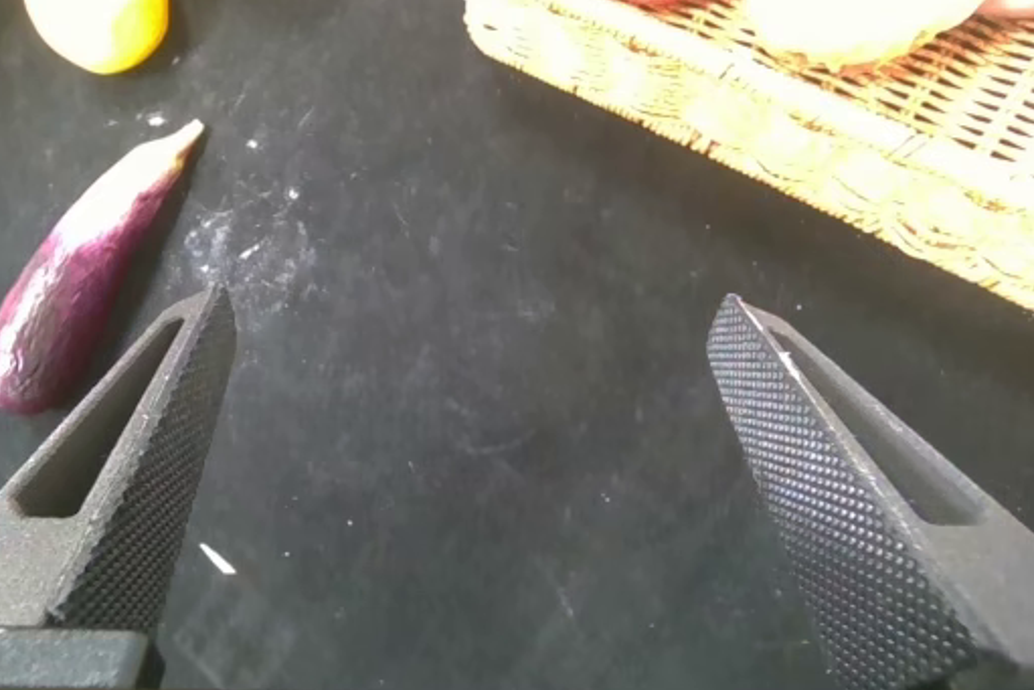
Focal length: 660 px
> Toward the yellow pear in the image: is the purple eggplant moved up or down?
up
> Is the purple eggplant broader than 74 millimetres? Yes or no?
No
